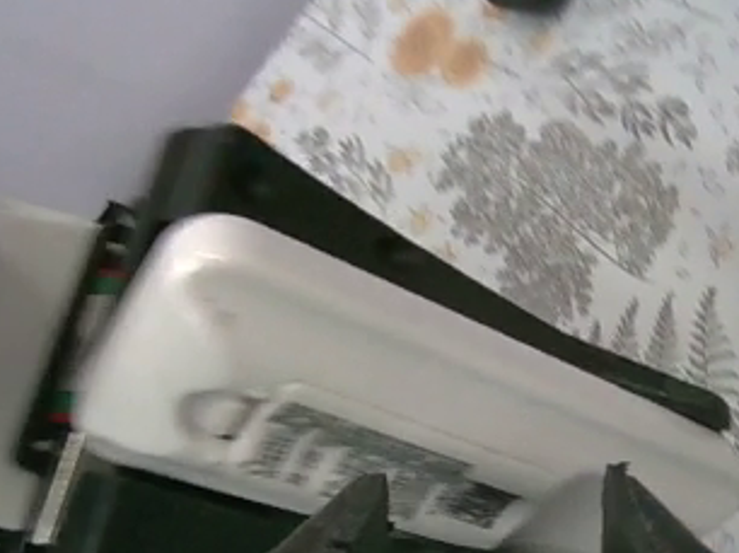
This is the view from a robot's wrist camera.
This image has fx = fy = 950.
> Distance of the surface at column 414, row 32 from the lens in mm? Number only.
596
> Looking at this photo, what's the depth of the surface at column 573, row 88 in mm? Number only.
498
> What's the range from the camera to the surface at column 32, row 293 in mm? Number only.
182
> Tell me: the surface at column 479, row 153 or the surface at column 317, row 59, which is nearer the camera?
surface at column 479, row 153
